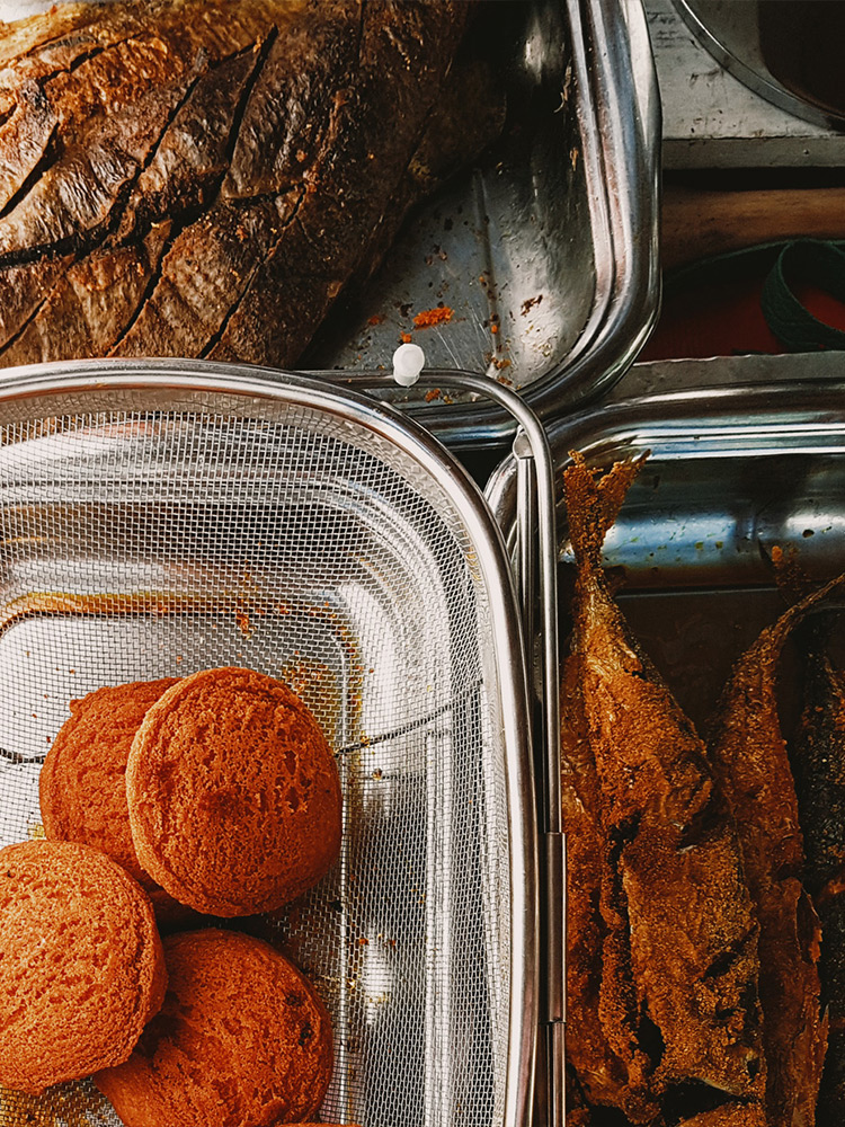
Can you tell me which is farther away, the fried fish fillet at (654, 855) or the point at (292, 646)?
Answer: the point at (292, 646)
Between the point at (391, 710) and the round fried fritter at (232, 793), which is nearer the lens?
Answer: the round fried fritter at (232, 793)
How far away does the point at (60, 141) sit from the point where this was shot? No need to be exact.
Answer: 43 cm
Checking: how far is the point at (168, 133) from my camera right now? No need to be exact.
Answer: 44 cm
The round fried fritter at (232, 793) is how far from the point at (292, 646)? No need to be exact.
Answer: 9 cm
